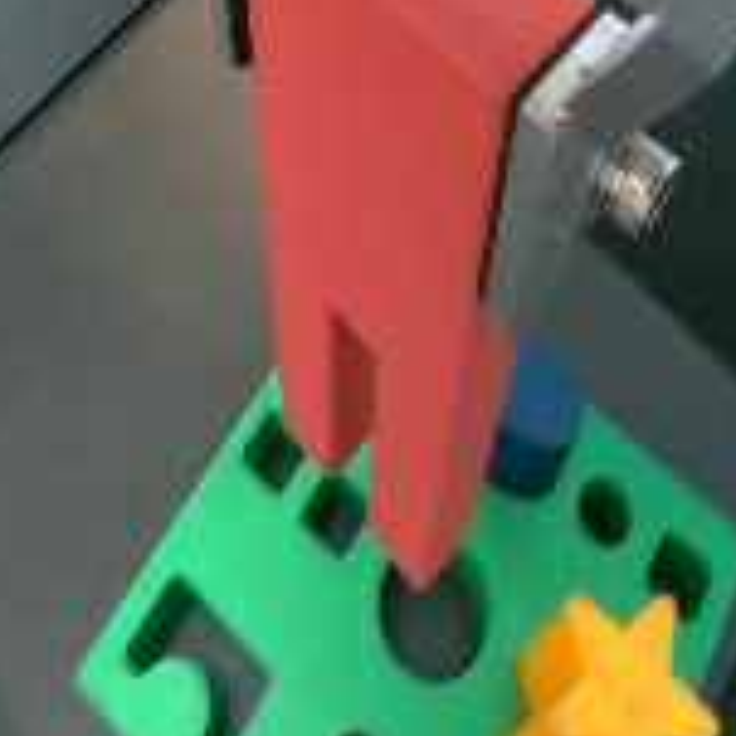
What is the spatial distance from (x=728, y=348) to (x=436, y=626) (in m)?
0.21

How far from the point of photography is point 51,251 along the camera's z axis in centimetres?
48.0

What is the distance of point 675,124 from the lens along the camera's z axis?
0.41 meters

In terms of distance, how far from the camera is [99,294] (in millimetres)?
471

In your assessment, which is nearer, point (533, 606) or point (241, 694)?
point (533, 606)

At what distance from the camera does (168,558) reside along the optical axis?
0.37m

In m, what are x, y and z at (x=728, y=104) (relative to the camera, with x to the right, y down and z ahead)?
(0.184, -0.101, 0.384)

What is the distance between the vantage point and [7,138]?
50.6cm

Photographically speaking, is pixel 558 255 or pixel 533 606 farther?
pixel 533 606

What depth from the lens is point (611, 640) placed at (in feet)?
0.86

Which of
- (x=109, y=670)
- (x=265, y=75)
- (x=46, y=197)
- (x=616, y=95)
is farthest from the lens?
(x=46, y=197)

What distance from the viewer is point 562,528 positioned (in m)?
0.38

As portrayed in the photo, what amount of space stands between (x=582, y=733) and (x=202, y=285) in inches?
12.09

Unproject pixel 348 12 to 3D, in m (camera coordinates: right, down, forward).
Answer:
(-0.003, -0.046, 0.127)

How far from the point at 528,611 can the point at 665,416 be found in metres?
0.14

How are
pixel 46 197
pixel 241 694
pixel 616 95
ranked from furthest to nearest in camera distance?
1. pixel 46 197
2. pixel 241 694
3. pixel 616 95

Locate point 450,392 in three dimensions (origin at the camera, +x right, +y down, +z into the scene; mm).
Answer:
(18, 4, 166)

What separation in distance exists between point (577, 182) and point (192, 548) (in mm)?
298

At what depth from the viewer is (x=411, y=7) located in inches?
4.60

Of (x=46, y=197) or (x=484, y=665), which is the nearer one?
(x=484, y=665)

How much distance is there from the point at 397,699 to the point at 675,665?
0.417 ft

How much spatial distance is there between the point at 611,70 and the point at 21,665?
1.313ft

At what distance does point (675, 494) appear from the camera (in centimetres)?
38.1
